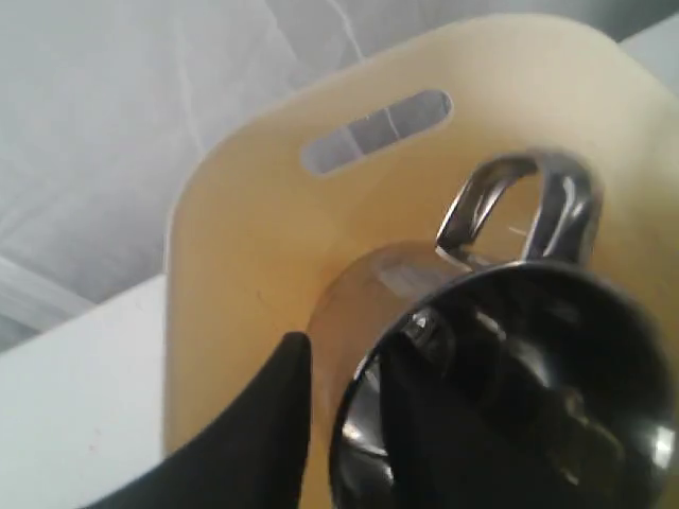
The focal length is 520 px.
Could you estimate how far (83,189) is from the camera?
39.8cm

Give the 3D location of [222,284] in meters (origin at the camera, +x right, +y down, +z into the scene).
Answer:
(-0.050, 0.023, 0.225)

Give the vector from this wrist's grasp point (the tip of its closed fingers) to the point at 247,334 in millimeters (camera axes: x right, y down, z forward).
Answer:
(-41, 14, 112)

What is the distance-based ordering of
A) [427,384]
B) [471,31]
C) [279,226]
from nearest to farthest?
[427,384]
[471,31]
[279,226]

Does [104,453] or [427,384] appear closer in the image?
[427,384]

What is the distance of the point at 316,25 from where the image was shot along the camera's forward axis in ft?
1.19

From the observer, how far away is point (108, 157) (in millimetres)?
386

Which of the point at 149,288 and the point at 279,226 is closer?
the point at 279,226

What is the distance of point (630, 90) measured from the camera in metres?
0.18

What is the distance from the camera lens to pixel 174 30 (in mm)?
335

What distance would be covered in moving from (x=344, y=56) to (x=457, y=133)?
0.16m

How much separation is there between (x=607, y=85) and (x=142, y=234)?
0.38 meters

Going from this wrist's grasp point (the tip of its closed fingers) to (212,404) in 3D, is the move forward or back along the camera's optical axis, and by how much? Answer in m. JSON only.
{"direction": "forward", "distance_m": 0.066}

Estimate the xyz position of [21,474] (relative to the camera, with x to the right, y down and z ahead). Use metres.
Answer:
(-0.216, 0.166, 0.359)

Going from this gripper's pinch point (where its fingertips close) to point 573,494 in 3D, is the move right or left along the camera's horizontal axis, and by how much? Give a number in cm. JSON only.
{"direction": "right", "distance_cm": 2.6}

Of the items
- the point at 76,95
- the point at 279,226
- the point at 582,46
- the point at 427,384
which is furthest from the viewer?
the point at 76,95

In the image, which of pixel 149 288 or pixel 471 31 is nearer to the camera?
pixel 471 31

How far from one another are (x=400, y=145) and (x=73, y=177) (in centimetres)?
25.9

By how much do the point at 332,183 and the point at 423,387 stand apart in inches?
7.29

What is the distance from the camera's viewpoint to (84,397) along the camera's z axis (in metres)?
0.38

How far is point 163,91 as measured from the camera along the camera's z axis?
36.3cm

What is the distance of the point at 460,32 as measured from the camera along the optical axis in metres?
0.22

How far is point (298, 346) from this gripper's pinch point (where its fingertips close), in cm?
1.8

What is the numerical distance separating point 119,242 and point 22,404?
0.14m

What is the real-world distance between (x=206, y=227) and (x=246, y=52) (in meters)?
0.18

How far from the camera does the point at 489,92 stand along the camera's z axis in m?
0.24

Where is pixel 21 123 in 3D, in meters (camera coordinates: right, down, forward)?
(-0.207, -0.071, 0.346)
